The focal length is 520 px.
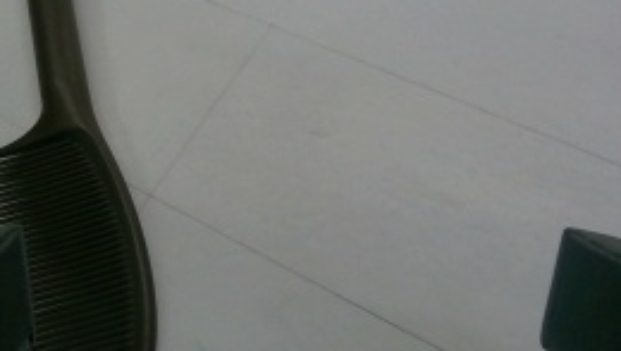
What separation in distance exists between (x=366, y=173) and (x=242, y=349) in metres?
0.079

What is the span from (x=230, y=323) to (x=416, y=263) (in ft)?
0.220

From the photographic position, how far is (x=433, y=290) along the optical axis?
0.179 meters

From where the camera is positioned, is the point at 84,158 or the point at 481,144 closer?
the point at 84,158

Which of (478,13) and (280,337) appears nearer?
(280,337)

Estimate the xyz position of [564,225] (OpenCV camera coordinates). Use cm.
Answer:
(8.7, 1.8, 19.3)

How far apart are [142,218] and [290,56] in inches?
3.61

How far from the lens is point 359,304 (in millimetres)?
175

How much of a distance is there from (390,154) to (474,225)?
1.55 inches

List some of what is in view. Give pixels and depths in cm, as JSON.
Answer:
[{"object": "comb", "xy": [84, 251], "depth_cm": 17.2}]

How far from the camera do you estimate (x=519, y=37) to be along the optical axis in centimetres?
23.2

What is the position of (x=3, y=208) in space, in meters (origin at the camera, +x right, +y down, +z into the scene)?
(-0.114, 0.012, 0.179)

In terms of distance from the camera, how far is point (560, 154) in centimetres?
20.7

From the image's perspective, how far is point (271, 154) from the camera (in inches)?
7.83

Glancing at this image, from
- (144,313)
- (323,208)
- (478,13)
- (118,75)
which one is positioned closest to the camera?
(144,313)

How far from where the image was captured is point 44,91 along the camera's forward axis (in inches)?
7.63

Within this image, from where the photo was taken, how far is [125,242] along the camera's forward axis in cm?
17.3

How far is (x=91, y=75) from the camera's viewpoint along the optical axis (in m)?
0.210
